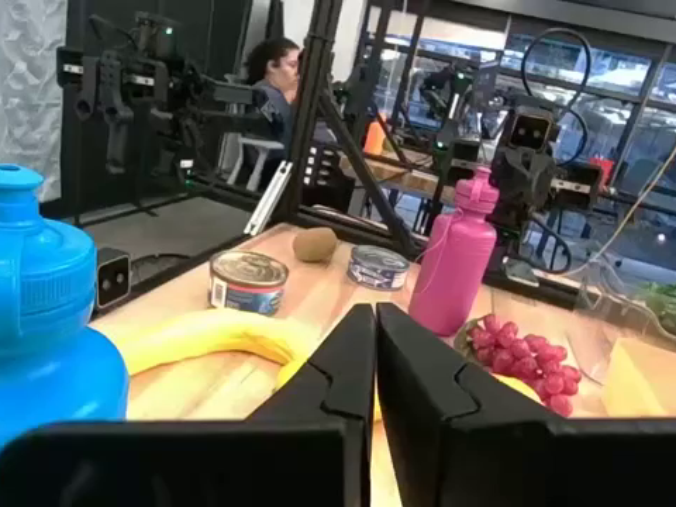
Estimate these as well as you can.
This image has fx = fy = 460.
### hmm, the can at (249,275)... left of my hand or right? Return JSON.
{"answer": "left"}

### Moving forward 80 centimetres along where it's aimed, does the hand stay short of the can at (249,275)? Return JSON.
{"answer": false}

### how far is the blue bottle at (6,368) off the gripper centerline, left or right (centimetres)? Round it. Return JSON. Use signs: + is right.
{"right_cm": -11}

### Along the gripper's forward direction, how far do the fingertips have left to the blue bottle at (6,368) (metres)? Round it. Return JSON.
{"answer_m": 0.02}

